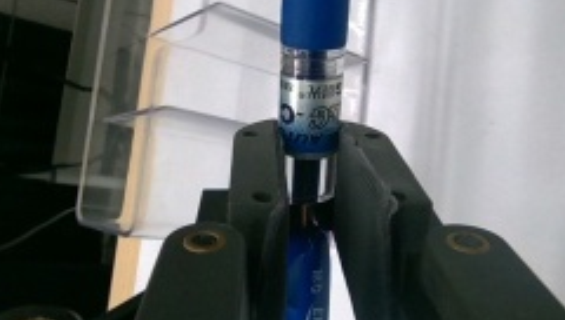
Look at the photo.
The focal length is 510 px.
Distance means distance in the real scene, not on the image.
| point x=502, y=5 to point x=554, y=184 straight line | 0.068 meters |
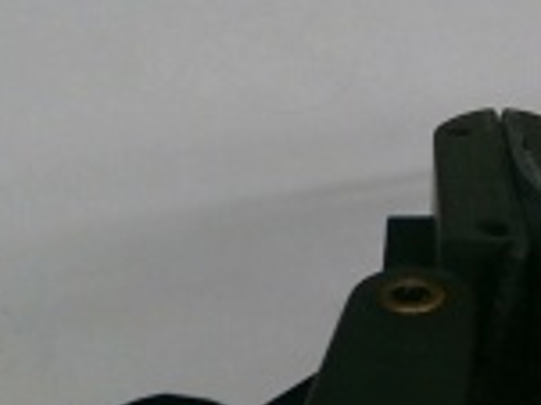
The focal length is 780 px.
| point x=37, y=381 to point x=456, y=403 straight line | 0.145 meters |
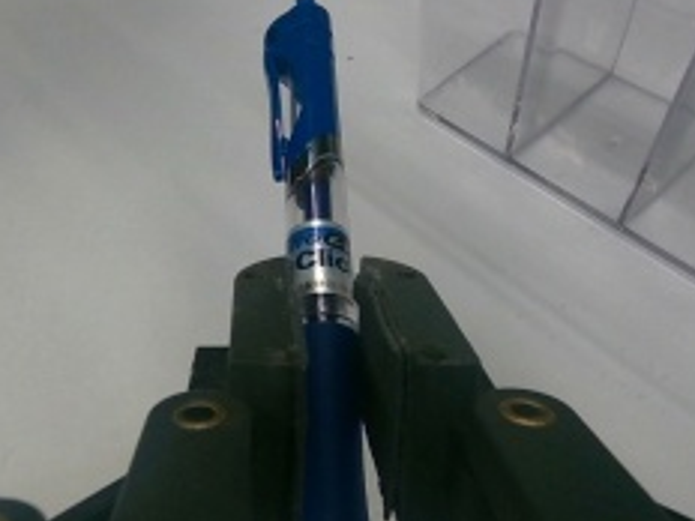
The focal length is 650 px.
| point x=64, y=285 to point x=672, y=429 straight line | 0.181 meters |
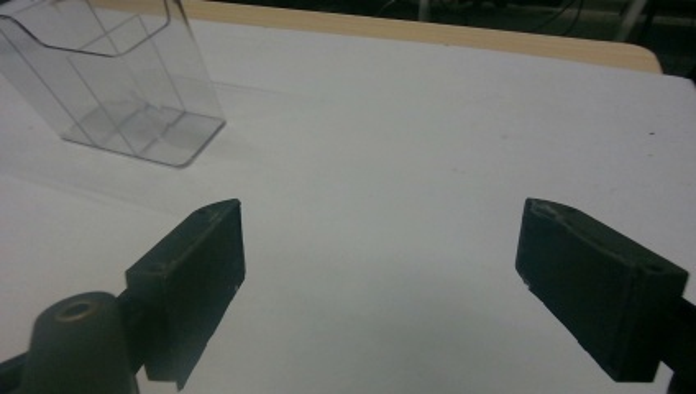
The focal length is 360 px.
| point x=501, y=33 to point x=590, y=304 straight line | 0.400 meters |
